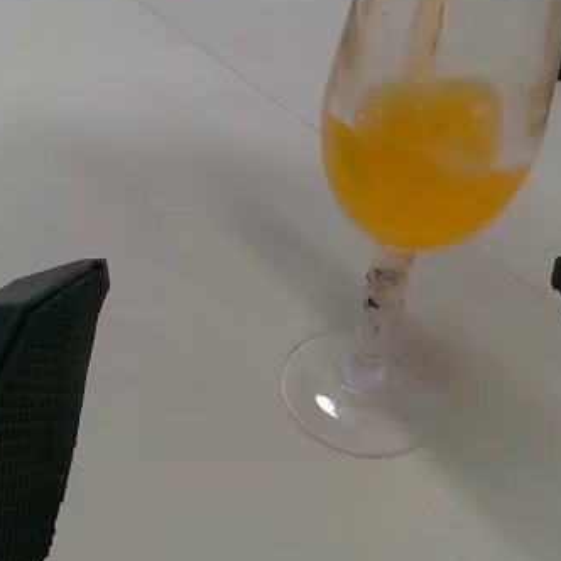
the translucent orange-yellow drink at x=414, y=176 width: 5.0 cm.
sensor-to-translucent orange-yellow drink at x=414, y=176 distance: 18.0 cm.
